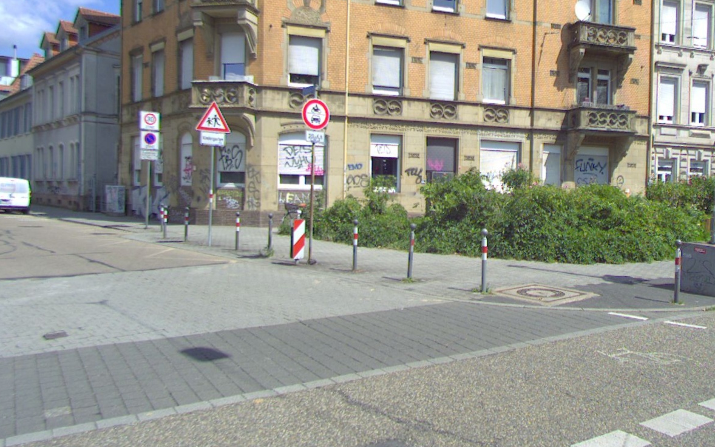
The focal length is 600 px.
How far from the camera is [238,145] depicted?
22.6 metres

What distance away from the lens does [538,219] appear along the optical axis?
510 inches

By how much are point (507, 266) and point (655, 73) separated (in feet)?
62.1

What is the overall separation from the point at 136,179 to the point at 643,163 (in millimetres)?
22836

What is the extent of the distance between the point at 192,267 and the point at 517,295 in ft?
21.1

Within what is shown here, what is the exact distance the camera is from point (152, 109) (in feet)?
86.7

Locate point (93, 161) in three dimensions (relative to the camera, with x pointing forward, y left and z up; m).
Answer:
(33.66, 13.67, 3.15)

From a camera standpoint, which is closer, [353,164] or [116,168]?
[353,164]

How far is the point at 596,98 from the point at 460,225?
14244mm

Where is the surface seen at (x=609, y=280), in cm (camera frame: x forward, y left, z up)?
(999, -434, -97)

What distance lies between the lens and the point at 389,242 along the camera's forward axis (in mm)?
15502

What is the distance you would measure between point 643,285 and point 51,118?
37.1 metres

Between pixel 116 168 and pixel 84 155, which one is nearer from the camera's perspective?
pixel 116 168

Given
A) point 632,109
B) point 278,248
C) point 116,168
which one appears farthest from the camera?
point 116,168

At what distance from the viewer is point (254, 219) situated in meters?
22.1

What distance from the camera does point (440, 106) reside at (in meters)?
23.5

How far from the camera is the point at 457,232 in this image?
45.9 feet

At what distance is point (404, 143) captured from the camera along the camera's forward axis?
76.4 ft

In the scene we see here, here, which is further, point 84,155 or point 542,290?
point 84,155

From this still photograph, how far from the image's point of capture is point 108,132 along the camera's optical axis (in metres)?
34.0

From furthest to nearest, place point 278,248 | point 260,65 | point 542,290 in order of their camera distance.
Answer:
point 260,65
point 278,248
point 542,290

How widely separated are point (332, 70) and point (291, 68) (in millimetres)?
1503

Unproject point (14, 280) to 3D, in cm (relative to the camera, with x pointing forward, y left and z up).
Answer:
(1047, 540, -86)
